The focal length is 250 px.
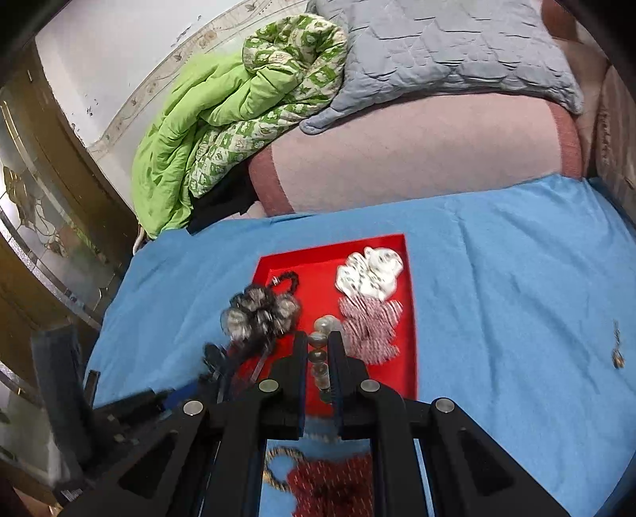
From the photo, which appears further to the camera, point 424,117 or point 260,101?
point 260,101

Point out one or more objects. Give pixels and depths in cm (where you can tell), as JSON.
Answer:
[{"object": "green quilt", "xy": [223, 119], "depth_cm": 45.0}, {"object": "pearl bracelet", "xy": [323, 350]}, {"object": "small metal trinket", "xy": [617, 352]}, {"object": "red scrunchie", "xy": [330, 489]}]

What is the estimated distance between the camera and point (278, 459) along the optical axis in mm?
217

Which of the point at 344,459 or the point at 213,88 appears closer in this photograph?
the point at 344,459

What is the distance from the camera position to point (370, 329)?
10.14 inches

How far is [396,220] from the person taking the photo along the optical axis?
399 mm

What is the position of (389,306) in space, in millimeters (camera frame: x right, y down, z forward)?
(83, 34, 258)

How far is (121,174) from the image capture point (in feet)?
2.803

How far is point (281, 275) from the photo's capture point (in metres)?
0.396

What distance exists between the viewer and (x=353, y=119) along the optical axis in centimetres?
38.9

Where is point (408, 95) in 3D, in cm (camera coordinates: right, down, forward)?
(17.6, -33.5, 34.1)

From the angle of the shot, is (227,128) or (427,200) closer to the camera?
(427,200)

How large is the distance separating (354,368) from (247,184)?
0.589m

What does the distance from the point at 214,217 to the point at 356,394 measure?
0.639 m

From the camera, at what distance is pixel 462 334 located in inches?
9.28

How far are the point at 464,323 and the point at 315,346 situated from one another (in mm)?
216

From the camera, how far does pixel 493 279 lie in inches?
9.97

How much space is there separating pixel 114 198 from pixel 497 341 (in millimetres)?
1417
